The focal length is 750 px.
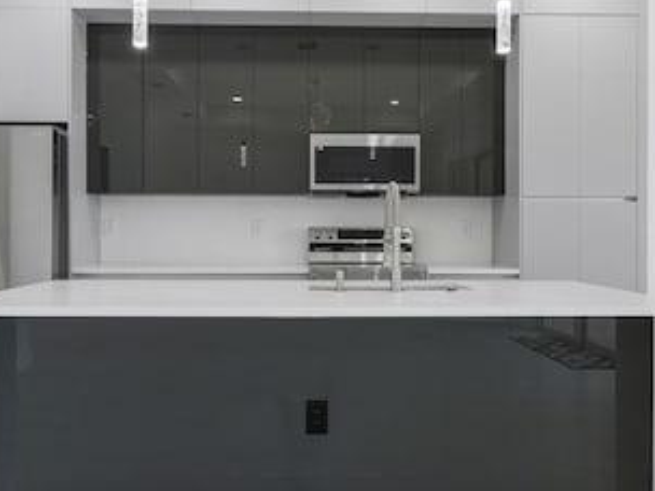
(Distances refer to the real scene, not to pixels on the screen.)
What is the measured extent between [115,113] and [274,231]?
1.25 metres

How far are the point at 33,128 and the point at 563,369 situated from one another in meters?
3.03

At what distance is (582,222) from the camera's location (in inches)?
173

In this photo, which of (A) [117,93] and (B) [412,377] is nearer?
(B) [412,377]

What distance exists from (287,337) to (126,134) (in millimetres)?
2479

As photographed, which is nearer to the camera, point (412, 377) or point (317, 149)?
point (412, 377)

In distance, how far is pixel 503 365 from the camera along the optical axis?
8.18 ft

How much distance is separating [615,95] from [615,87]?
5 centimetres

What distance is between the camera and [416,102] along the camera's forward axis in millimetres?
4603

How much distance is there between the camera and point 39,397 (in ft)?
7.92

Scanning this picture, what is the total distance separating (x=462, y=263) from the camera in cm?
492

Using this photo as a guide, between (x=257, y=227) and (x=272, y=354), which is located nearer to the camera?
(x=272, y=354)

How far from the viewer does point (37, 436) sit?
242 cm

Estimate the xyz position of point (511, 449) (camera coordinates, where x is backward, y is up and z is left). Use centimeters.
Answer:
(-249, -67, -61)

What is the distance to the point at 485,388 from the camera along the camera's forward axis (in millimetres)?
2489

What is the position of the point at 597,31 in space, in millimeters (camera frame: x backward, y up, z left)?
(-4399, 1259, -1582)

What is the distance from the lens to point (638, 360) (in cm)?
250

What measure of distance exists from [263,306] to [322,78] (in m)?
2.78

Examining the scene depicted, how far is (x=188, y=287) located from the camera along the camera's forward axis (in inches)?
98.1

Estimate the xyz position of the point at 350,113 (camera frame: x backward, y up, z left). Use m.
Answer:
(-4.58, 0.81, -0.14)

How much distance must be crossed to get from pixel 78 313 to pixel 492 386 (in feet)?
4.39
